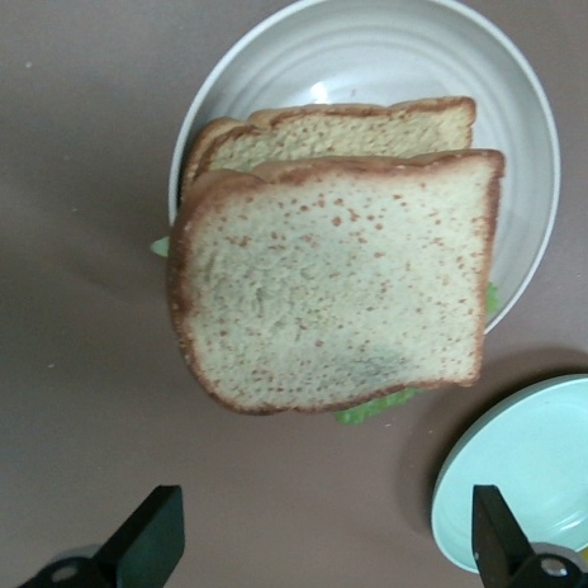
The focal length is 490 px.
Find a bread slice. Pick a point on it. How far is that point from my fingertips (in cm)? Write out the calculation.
Where the fingertips would meet: pixel (329, 495), depth ~ 16.4 cm
Bread slice: pixel (328, 278), depth ~ 19.9 cm
Forward = object depth - fingertip depth = 19.9 - 16.4 = 3.5 cm
Right of the fingertips ~ -0.2 cm
Down from the fingertips ~ -7.5 cm
Distance = sqrt(forward**2 + right**2 + down**2) = sqrt(3.5**2 + (-0.2)**2 + (-7.5)**2) = 8.3 cm
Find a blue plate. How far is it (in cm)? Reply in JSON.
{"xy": [572, 449], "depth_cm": 40.4}
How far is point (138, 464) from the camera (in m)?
0.305
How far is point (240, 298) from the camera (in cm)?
19.3
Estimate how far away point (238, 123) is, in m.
0.207
